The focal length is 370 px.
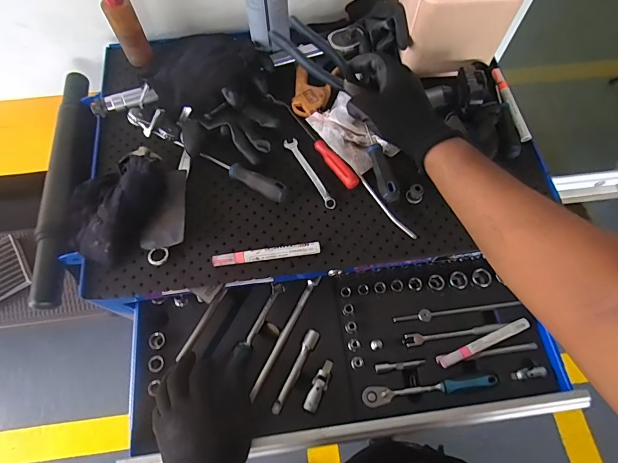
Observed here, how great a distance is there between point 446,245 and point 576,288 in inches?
7.79

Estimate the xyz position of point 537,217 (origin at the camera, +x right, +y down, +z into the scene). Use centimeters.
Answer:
(21.6, -1.4, 35.3)

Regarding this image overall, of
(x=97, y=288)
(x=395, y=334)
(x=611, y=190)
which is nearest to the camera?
(x=97, y=288)

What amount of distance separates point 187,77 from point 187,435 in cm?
50.6

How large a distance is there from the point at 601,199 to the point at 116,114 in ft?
6.599

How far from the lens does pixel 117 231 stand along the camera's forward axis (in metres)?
0.504

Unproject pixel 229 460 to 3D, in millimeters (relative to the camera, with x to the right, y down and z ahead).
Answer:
(-91, 261, 425)

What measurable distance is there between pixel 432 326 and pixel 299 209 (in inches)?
10.35

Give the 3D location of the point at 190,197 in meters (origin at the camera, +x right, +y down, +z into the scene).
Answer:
(-0.174, -0.049, 0.548)

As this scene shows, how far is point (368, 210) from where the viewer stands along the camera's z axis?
1.777 feet

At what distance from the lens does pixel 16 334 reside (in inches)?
57.38

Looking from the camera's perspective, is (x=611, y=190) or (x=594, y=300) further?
(x=611, y=190)

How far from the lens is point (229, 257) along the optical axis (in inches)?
19.59

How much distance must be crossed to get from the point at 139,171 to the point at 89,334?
120.8 centimetres

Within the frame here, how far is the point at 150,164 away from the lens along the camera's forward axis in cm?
51.5

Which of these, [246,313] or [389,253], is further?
[246,313]

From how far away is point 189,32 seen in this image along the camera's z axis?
0.727 metres

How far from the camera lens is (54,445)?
1261 millimetres

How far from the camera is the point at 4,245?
1.155 metres

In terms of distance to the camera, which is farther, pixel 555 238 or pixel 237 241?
pixel 237 241

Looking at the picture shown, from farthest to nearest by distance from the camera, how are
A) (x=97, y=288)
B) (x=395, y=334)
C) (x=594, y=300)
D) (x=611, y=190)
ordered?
(x=611, y=190)
(x=395, y=334)
(x=97, y=288)
(x=594, y=300)

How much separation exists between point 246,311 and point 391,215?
0.260 m

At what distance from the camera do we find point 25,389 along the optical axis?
4.518ft
